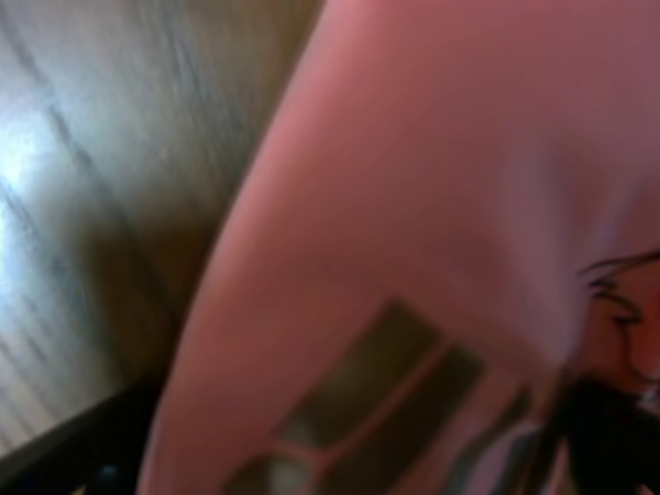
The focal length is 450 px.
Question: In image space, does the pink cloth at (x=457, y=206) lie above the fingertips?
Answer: Yes.

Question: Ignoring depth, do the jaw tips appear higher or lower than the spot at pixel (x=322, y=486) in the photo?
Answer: The jaw tips are higher in the photo.

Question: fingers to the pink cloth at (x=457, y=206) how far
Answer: 0.048 metres in a straight line.

